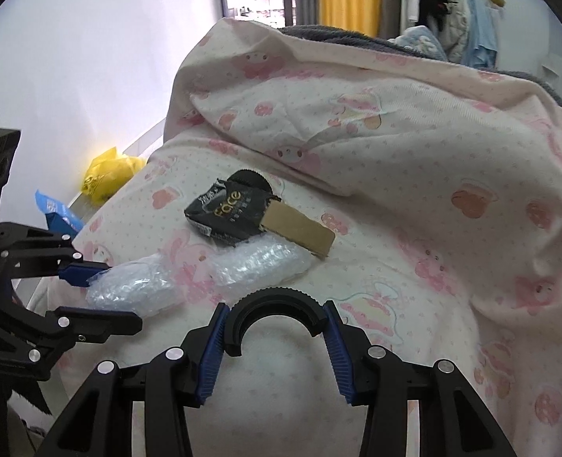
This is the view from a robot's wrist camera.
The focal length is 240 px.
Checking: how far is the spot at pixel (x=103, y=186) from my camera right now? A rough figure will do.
858 mm
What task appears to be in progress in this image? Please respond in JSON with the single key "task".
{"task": "picking up discarded wrappers and plastic from a sheet-covered surface"}
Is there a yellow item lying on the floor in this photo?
Yes, a crumpled yellow item is lying on the floor.
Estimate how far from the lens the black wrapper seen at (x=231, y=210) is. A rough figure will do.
195 mm
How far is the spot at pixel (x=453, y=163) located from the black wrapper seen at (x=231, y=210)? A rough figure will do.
174 mm
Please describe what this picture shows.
The picture shows a black robotic gripper above a rumpled, pale sheet with a pinkish pattern, on which crumpled clear plastic and a black and brown wrapper are lying, while a second robotic gripper at the left holds another piece of clear plastic.
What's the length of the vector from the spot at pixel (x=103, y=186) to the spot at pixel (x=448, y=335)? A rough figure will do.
1193 mm
